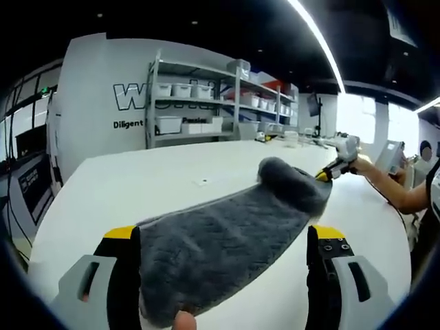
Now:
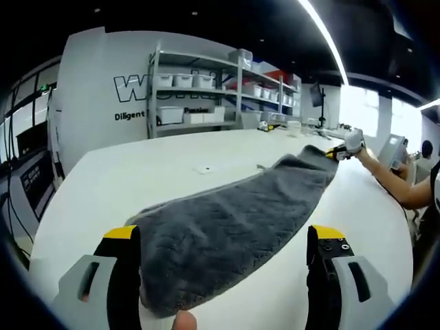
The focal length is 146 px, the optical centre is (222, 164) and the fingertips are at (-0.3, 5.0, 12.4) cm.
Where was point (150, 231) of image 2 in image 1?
[147, 244]
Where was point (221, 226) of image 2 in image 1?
[216, 240]
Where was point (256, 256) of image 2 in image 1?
[251, 269]
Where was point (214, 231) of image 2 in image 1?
[209, 244]
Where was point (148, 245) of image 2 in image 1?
[145, 257]
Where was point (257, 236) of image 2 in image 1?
[251, 249]
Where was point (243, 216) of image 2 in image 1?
[237, 230]
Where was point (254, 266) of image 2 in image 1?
[250, 278]
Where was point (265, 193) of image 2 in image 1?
[258, 206]
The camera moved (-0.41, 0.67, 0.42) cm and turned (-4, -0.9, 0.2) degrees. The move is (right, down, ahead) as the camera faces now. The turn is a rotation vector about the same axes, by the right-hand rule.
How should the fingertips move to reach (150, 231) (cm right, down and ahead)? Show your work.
Match in image 1: (147, 244)
Lens distortion: too large to triangulate
Depth by eye ≈ 16.3 cm
Right of the camera ≈ -9.6 cm
Down from the camera ≈ 8.9 cm
From the fingertips = (right, down, depth) − fingertips = (-9.6, 8.9, 16.3) − (-0.3, 5.0, 12.4) = (-9.3, 3.9, 3.9) cm
Between the fingers? no
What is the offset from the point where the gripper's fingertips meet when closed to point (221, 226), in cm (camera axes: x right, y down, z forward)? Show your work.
Match in image 1: (216, 240)
Lens distortion: small
Without the rotation = (216, 240) rotated by (4, 0.9, -0.2) degrees = (219, 227)
Disparity in x = 219 − 221 = -2 px, too small to triangulate
Depth by eye ≈ 18.8 cm
Right of the camera ≈ -0.2 cm
Down from the camera ≈ 8.5 cm
From the fingertips = (right, down, depth) − fingertips = (-0.2, 8.5, 18.8) − (-0.3, 5.0, 12.4) = (0.1, 3.5, 6.4) cm
Between the fingers? no
